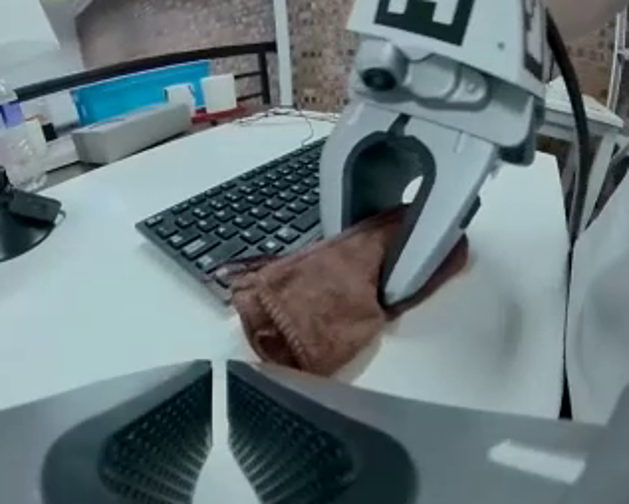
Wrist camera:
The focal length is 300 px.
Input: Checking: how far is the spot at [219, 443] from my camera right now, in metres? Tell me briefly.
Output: The distance from the camera to the spot at [219, 443] is 0.128 metres.
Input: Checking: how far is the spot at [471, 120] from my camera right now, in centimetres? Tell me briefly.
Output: The distance from the camera to the spot at [471, 120] is 14.1 centimetres.
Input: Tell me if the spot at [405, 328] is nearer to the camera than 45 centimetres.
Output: Yep.
